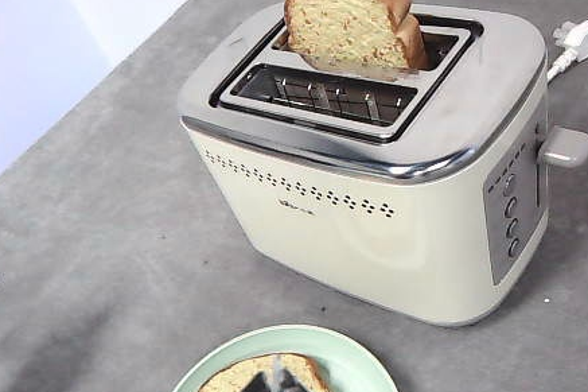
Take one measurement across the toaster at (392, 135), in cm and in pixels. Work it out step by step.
Real span ≈ 28.3 cm
Opposite edges: (217, 48), (546, 213)
Apparent span = √((546 − 217)² + (213 − 48)²) = 368 px
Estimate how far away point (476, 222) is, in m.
0.375
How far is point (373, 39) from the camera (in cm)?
41.2
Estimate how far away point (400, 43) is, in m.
0.401
